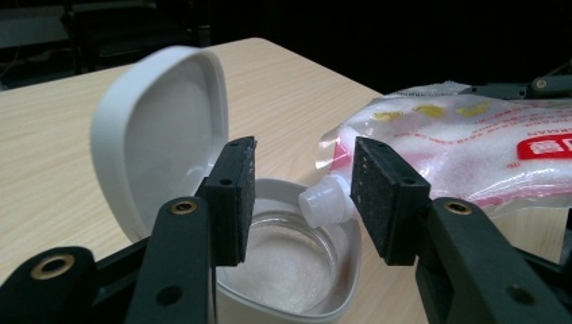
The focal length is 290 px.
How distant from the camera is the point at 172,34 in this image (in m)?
1.14

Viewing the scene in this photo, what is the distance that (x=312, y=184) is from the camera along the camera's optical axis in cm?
32.2

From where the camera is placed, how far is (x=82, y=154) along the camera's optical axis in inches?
12.23

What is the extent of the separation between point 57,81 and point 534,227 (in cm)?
63.0

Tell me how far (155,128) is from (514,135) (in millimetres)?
170

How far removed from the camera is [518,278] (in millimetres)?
52

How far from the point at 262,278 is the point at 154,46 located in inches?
45.59

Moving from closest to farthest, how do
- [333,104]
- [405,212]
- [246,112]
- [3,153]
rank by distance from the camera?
[405,212] → [3,153] → [246,112] → [333,104]

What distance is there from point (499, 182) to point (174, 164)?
15.1 centimetres

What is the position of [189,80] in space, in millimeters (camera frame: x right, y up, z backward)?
(-43, 36, -130)

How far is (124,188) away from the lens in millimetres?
91

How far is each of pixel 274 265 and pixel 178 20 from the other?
1339 mm

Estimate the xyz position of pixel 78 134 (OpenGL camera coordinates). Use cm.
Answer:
(-23.8, 3.2, -33.4)

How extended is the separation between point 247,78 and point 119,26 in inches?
35.63

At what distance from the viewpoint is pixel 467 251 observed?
0.06m

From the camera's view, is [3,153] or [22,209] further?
[3,153]

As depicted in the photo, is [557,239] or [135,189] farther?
[557,239]

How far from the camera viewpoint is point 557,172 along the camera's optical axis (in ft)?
0.43

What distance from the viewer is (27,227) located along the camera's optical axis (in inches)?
9.46

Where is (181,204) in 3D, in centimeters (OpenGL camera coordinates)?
(-2.7, -1.1, -7.4)

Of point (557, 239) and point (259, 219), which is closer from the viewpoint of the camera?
point (259, 219)

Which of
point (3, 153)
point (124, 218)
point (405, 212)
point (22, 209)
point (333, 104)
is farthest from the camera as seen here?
point (333, 104)

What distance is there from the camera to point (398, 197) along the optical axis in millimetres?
78
